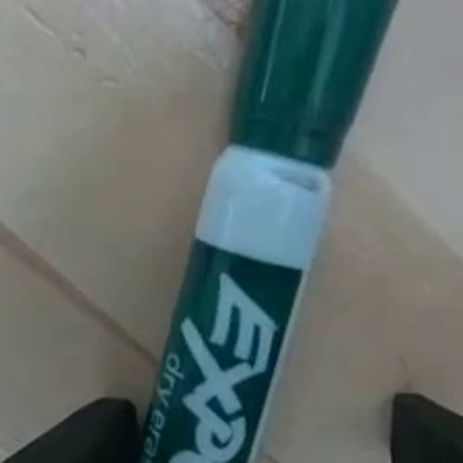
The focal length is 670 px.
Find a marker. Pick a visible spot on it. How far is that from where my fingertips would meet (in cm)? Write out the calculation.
Where the fingertips would meet: pixel (254, 416), depth ≈ 10.9 cm
Marker: pixel (322, 3), depth ≈ 7.3 cm
Forward = object depth − fingertip depth = 7.3 − 10.9 = -3.6 cm
Right of the fingertips ≈ 0.4 cm
Down from the fingertips ≈ -5.2 cm
Distance = √(forward² + right² + down²) = √((-3.6)² + 0.4² + (-5.2)²) = 6.3 cm
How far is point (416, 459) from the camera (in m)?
0.095
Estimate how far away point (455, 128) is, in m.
0.091
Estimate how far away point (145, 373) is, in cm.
9.7
